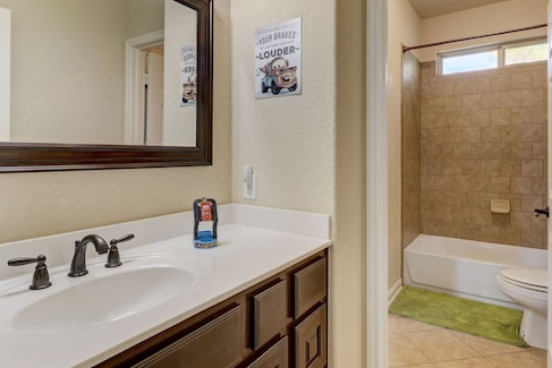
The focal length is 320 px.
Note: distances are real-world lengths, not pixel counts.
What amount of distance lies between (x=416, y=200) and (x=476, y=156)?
28.5 inches

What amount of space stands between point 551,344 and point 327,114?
5.17 feet

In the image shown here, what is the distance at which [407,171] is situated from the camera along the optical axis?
3.02 m

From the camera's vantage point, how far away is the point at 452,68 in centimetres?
319

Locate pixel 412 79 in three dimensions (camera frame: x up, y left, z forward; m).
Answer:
(1.04, -1.35, 3.07)

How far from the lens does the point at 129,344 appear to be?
63 cm

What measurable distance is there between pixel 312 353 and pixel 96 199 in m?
0.95

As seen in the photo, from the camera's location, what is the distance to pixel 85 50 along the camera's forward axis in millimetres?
1090

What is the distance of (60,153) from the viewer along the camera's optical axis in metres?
1.03

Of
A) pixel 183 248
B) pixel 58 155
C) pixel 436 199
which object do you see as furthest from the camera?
pixel 436 199

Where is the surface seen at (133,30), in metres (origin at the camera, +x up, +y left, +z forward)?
(0.60, 0.55, 1.22)

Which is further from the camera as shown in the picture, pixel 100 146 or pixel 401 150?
pixel 401 150

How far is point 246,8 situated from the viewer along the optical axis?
153cm

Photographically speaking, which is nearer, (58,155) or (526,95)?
(58,155)

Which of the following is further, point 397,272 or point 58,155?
point 397,272

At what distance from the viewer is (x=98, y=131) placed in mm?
1134

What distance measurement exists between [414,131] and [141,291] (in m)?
2.97

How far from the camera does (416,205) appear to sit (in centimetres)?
330

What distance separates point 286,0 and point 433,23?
255cm

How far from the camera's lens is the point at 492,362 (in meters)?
1.87

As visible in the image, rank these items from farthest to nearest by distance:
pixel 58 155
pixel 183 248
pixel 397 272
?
pixel 397 272 > pixel 183 248 > pixel 58 155

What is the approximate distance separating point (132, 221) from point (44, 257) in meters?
0.35

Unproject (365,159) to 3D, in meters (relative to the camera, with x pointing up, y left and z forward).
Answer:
(0.12, -0.42, 1.49)
